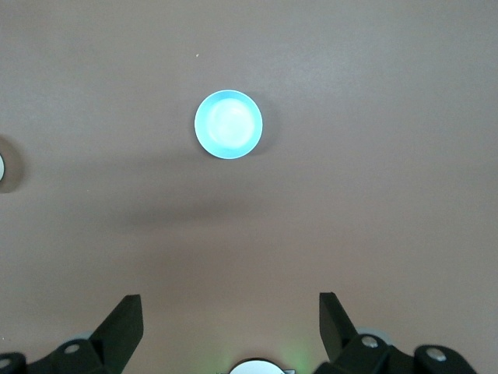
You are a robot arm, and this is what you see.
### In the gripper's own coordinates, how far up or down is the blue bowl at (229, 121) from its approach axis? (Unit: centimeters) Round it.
Shift 14 cm up.

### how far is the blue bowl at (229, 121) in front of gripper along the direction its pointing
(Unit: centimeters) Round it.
42 cm along the approach axis.

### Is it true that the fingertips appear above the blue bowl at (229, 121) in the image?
No.

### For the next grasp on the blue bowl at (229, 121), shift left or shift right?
Looks like left.

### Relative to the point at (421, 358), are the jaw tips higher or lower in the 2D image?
In the 2D image, the jaw tips appear higher than the point at (421, 358).

